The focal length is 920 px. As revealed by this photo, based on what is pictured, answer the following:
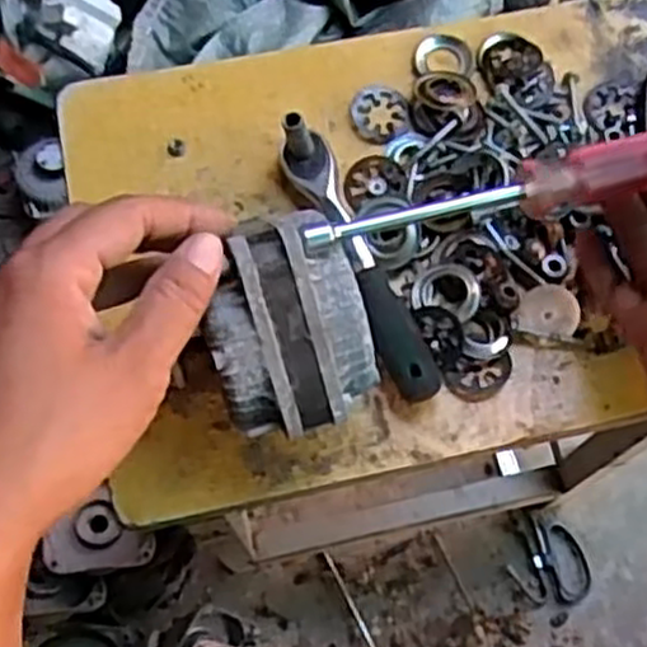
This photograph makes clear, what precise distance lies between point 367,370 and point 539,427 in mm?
108

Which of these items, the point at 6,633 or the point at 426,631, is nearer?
the point at 6,633

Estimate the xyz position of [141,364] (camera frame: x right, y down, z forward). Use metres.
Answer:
(-0.059, 0.013, 0.304)

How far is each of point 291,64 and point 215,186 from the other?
8.1 centimetres

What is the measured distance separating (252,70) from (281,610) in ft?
1.683

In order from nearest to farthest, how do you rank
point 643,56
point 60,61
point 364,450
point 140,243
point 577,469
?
point 140,243 → point 364,450 → point 643,56 → point 577,469 → point 60,61

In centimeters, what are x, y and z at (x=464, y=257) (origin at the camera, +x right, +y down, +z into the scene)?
(6.9, -3.3, 44.9)

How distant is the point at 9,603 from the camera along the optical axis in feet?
0.929

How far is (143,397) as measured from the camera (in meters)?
0.305

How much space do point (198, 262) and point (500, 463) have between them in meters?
0.589

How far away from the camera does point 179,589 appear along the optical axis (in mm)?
791

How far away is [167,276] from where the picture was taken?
0.324m

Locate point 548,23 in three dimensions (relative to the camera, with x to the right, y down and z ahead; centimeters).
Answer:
(12.4, -16.6, 50.4)

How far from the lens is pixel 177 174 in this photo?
47.3cm

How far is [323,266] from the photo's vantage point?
1.165 feet

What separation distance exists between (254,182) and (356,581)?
46.9cm

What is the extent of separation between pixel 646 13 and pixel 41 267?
14.52 inches

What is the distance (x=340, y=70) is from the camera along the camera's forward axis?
1.611ft

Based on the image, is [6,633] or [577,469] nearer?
[6,633]

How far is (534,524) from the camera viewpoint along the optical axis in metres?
0.837

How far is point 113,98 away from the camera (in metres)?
0.484

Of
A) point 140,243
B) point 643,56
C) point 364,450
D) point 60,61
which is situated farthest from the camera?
point 60,61
